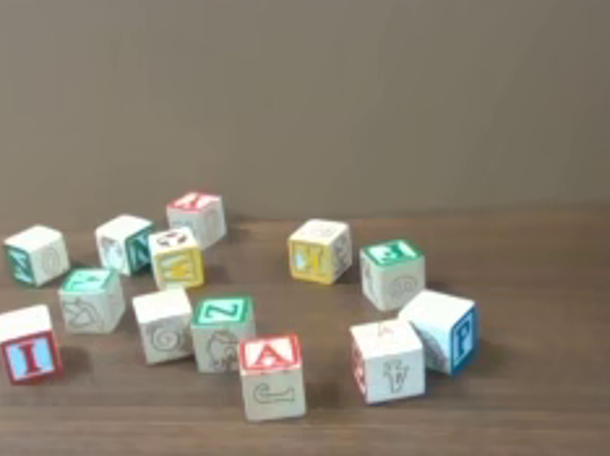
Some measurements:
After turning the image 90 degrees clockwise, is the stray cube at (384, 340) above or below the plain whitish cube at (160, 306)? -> Below.
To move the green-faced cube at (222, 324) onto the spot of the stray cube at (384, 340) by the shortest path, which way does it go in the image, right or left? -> Right.
